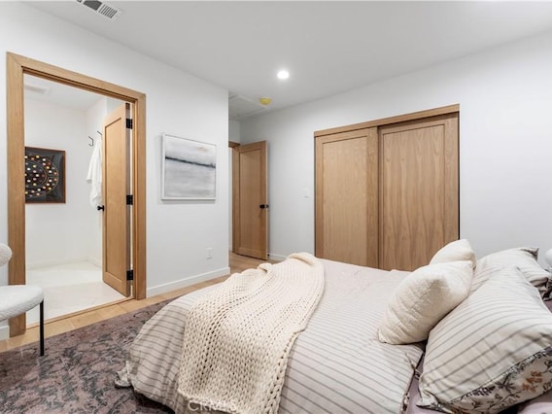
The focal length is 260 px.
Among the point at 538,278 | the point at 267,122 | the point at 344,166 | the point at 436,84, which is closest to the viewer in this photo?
the point at 538,278

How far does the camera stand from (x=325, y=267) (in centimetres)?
200

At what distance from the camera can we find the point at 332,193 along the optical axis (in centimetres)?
388

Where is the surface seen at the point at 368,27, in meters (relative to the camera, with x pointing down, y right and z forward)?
(-1.56, 0.81, 2.30)

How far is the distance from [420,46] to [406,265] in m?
2.41

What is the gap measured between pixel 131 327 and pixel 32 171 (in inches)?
129

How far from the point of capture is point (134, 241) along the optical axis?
279cm

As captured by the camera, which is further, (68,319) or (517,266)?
(68,319)

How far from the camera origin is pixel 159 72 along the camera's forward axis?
2.91m

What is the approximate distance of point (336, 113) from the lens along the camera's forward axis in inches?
150

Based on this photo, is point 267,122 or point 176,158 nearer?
point 176,158

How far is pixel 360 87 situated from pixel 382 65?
59cm

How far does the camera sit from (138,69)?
8.98 ft

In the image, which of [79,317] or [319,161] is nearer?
[79,317]

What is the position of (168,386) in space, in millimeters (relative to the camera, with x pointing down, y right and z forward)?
(850, -510, 1252)

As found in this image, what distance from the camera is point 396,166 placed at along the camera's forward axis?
11.0 feet

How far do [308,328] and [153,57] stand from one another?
10.2 feet

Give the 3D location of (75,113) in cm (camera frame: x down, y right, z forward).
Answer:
(-152, -325, 427)

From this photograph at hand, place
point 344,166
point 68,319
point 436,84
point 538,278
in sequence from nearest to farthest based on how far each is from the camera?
point 538,278, point 68,319, point 436,84, point 344,166

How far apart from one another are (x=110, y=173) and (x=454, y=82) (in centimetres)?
404

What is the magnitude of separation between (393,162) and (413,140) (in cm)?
34

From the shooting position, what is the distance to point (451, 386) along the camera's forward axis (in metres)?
0.74

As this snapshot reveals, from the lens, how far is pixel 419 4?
2.02m
